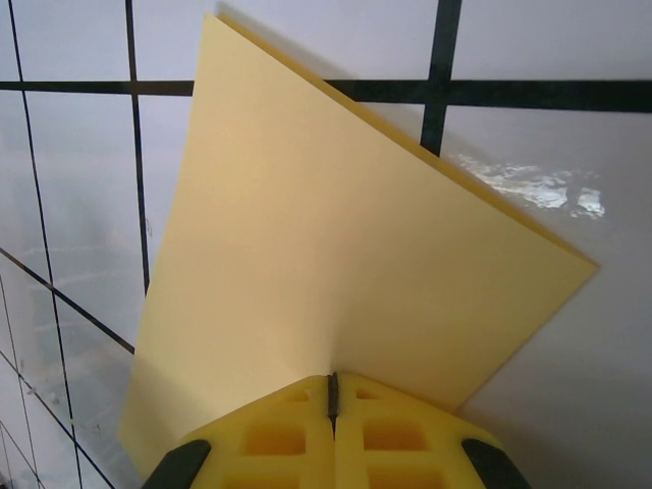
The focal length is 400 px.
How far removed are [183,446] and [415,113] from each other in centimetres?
6.6

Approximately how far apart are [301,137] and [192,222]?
0.049 meters

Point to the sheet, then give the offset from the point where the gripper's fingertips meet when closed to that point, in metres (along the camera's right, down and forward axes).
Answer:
(336, 234), offset (0.000, -0.037, -0.008)

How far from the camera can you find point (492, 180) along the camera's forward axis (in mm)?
64

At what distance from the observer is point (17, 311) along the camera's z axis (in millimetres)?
264

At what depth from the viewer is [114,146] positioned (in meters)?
0.138

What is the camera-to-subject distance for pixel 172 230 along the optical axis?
12.6 cm

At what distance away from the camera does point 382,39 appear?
71mm

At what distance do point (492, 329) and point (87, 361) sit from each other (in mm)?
202

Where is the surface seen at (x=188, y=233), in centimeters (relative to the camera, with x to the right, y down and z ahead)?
(-4.1, -0.4, 12.0)

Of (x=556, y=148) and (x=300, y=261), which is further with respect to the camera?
(x=300, y=261)

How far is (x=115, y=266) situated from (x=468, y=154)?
141mm

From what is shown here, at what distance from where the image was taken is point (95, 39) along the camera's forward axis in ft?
0.434

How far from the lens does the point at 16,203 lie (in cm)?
22.0

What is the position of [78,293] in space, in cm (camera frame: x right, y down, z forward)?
(-11.6, 2.1, 18.8)

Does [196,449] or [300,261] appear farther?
[300,261]

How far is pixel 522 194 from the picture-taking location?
0.062 meters

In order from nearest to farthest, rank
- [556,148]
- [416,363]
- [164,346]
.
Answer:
1. [556,148]
2. [416,363]
3. [164,346]
